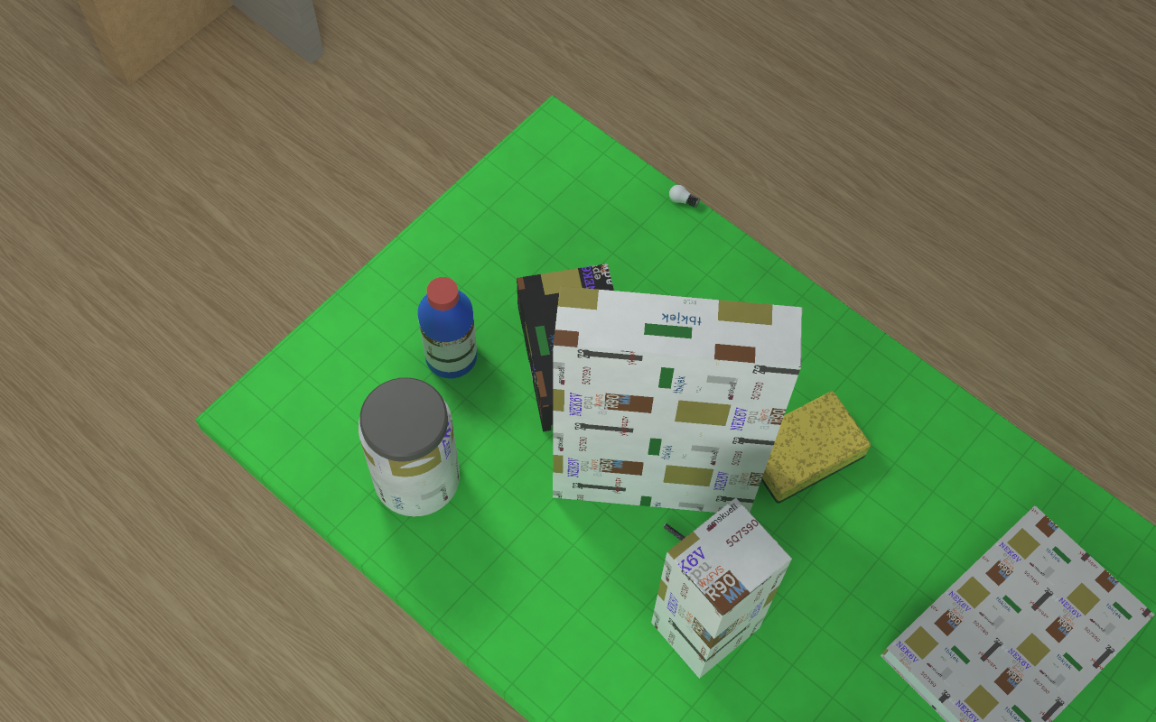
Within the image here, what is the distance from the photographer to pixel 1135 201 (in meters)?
2.473

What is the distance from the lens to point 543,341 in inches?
55.15

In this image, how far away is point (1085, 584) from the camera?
4.366 ft

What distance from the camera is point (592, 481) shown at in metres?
1.343

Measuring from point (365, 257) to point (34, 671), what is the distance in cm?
83.5

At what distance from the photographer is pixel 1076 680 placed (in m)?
1.289

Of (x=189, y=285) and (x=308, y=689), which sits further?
(x=189, y=285)

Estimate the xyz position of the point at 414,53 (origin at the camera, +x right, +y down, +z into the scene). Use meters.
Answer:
(-0.302, -0.567, 2.595)

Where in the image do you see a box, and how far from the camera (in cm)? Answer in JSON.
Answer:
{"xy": [668, 396], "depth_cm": 116.3}

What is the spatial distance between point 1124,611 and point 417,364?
73.0 cm

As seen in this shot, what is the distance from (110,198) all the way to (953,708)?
174.3cm

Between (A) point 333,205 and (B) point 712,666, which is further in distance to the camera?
(A) point 333,205

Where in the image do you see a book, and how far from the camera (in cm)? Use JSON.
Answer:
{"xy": [1018, 630], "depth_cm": 130.9}

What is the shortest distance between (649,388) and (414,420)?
0.774 feet

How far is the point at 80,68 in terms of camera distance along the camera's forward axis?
256.6cm

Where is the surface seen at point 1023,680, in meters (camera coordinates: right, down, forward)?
(0.408, 0.292, 1.288)

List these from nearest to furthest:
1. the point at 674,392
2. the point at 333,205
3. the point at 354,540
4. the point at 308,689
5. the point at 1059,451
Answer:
the point at 674,392 → the point at 354,540 → the point at 308,689 → the point at 1059,451 → the point at 333,205

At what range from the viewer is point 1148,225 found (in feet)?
8.044

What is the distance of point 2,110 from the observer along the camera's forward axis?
8.269ft
